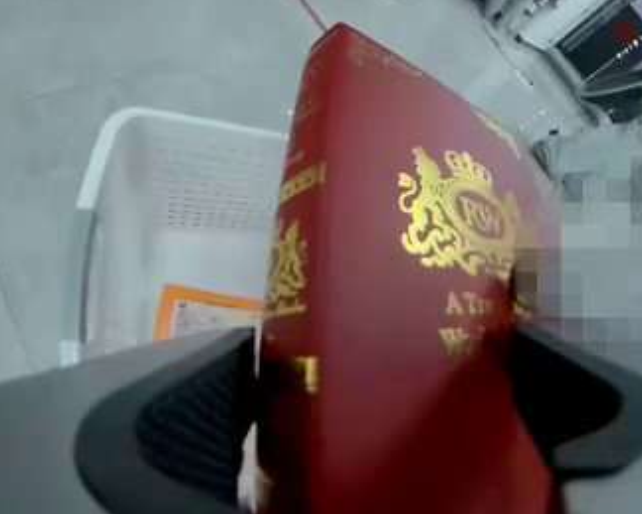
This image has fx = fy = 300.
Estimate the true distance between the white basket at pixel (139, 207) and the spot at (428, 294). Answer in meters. About 0.306 m
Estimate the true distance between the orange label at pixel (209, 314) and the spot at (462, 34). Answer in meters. About 1.958 m
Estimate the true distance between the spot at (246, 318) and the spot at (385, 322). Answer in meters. About 0.261 m
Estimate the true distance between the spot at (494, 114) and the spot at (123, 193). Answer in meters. About 1.362 m
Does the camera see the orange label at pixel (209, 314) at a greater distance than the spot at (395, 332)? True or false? True
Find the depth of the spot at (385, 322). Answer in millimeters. About 92 mm
